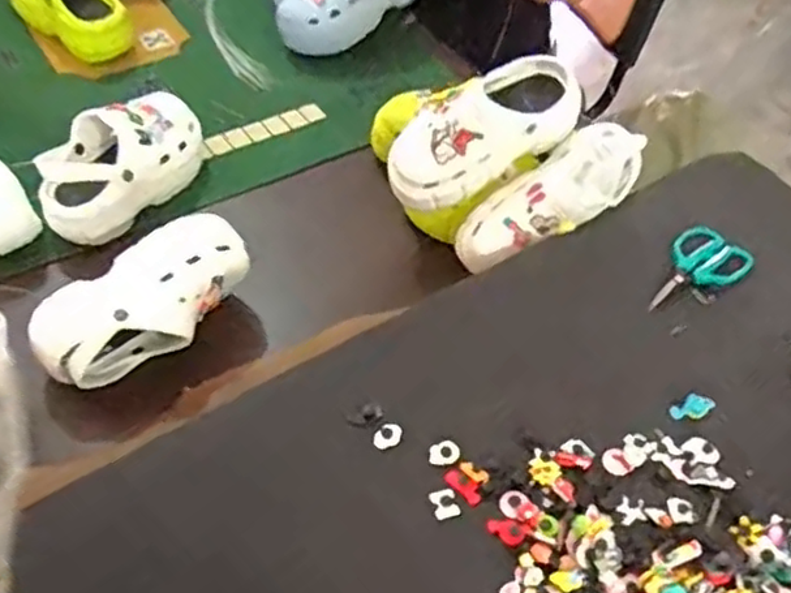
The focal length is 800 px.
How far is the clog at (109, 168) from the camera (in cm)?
104.1
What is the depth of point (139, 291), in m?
0.846
